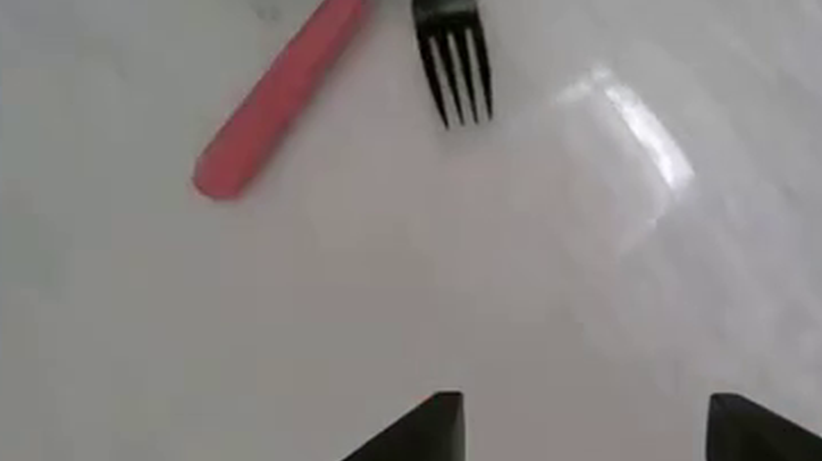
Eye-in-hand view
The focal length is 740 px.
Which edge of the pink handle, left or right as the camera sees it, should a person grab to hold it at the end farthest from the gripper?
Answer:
left
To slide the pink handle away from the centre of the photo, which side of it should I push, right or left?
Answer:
right
